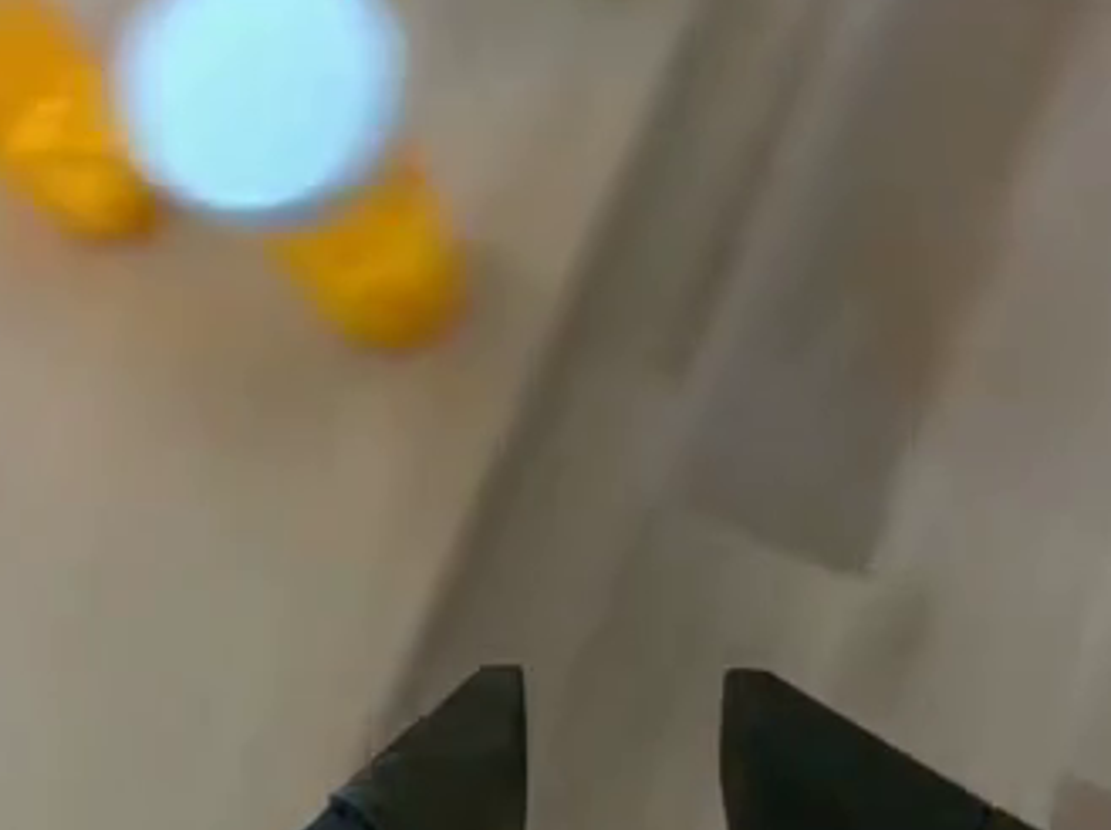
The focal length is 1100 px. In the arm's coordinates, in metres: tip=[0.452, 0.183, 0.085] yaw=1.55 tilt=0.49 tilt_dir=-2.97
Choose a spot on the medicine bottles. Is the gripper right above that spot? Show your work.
Medicine bottles: at (265, 123)
Where the gripper would land: (651, 703)
Gap right in the image ~ -0.035 m
Gap up in the image ~ 0.057 m
Image right, in the arm's axes = (cos(yaw), sin(yaw)) = (cos(1.55), sin(1.55)) = (0.021, 1.000)
Image up, in the arm's axes = (-sin(yaw), cos(yaw)) = (-1.000, 0.021)
Move = gap right * image right + gap up * image up = -0.035 * (0.021, 1.000) + 0.057 * (-1.000, 0.021) = (-0.058, -0.034) m
New position = tip + move = (0.452, 0.183) + (-0.058, -0.034) = (0.394, 0.149) m
Distance to move = sqrt((-0.058)**2 + (-0.034)**2) = 0.067 m
Lined up (within 0.02 m)? 0.067 >= 0.02, so no
